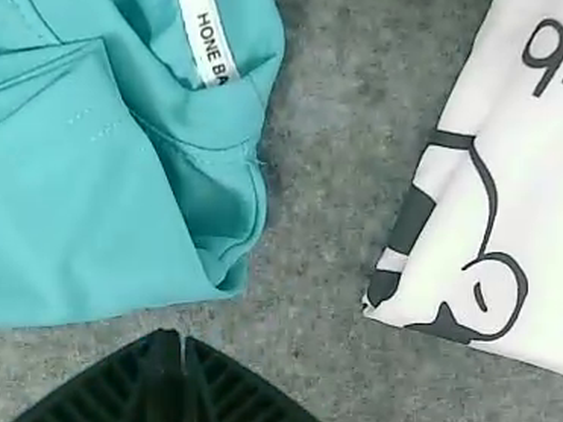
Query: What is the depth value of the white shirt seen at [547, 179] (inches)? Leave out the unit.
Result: 8.3
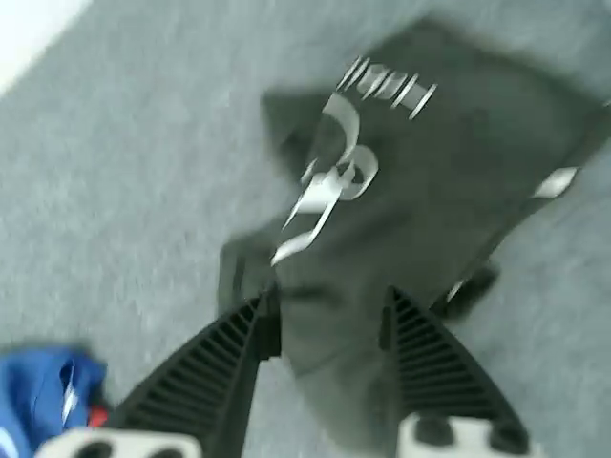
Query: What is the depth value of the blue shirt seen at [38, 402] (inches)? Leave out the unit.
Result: 12.1
